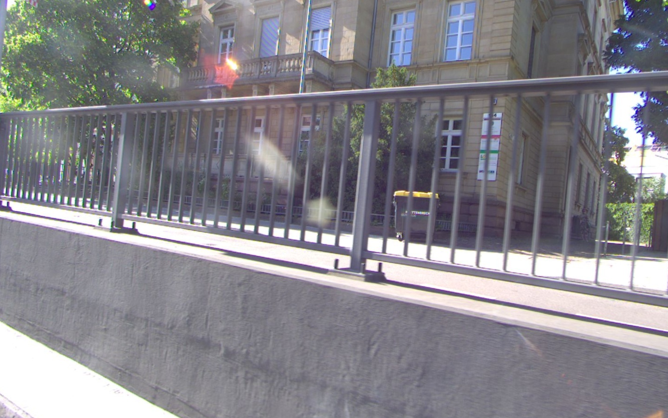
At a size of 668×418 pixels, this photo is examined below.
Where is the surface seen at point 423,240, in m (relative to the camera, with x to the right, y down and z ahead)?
(2.64, 0.87, 13.14)

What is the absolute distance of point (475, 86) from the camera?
2.15 meters

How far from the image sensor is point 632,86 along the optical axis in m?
1.79

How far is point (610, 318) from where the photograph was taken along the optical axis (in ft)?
16.3

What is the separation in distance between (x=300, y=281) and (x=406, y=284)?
1.49 metres

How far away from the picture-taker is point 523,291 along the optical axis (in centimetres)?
628

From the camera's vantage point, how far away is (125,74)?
64.8 feet

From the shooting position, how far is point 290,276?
6183 mm

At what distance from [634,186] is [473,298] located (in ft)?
156

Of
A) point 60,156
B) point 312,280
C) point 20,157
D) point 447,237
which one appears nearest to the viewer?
point 60,156

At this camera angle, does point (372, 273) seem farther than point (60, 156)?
Yes

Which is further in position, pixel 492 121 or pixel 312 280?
pixel 312 280

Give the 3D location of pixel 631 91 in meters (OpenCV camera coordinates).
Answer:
(1.23, -0.47, 1.80)

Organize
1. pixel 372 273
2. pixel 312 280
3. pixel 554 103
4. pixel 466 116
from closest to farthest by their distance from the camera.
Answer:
pixel 554 103
pixel 466 116
pixel 312 280
pixel 372 273

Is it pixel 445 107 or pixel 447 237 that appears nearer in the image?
pixel 445 107

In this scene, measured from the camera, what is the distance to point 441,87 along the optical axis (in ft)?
7.30

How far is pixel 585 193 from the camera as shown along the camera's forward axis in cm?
2578

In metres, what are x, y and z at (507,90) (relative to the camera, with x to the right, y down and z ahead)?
(0.80, -0.53, 2.05)

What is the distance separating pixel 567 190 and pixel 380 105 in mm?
22331

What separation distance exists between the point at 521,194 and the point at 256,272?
1484cm

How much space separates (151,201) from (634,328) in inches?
193

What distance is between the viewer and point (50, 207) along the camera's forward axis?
179 inches

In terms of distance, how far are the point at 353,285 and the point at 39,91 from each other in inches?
886
